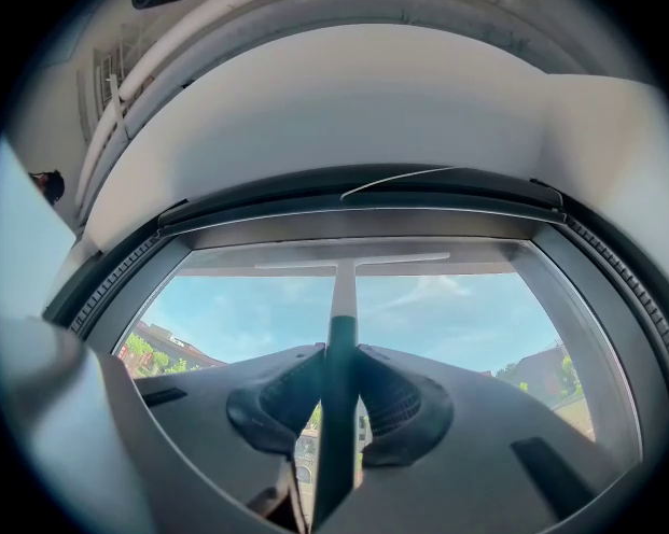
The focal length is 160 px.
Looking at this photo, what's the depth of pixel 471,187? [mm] approximately 156 millimeters
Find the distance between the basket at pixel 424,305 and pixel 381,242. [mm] This photo doesn't show any basket.
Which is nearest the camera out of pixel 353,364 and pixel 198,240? pixel 353,364
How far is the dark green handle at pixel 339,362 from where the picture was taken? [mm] approximately 102 millimeters
